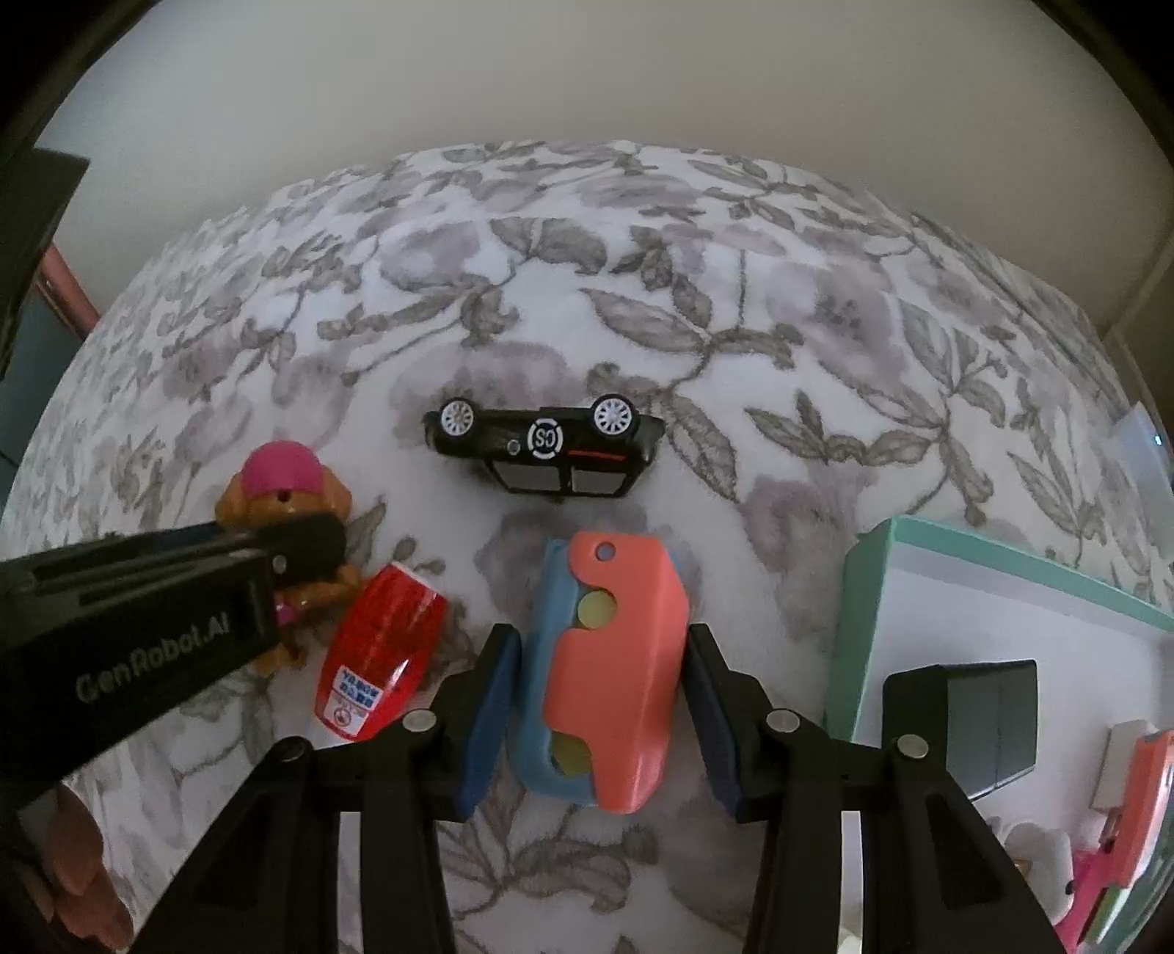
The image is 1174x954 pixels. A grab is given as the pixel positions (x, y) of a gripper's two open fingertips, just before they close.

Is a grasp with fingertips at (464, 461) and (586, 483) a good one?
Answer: No

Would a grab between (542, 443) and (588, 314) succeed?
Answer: No

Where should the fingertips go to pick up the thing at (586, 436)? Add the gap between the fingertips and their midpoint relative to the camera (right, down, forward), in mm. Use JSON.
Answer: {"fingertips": [[422, 458], [682, 490]], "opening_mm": 86, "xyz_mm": [-16, -14, 140]}

